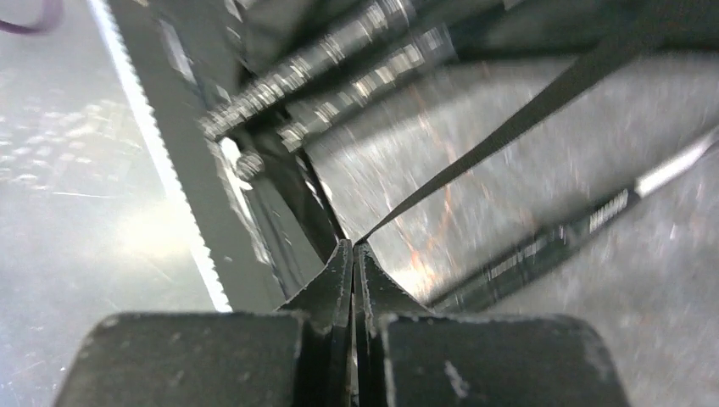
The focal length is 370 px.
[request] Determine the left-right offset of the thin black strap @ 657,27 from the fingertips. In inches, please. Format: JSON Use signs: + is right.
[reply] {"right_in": 7.2}
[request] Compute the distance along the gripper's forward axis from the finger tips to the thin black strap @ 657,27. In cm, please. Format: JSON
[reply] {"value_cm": 13.9}
